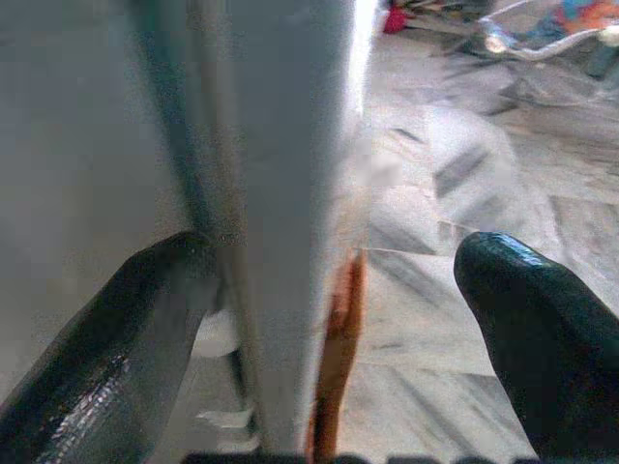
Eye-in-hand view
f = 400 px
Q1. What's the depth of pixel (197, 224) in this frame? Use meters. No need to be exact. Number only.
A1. 0.11

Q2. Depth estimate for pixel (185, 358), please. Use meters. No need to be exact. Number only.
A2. 0.09

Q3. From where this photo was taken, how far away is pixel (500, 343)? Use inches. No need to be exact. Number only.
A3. 3

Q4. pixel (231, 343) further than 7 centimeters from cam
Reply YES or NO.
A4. YES

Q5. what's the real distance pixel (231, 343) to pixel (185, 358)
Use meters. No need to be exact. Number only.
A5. 0.07

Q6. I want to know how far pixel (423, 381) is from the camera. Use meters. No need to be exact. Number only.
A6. 0.83

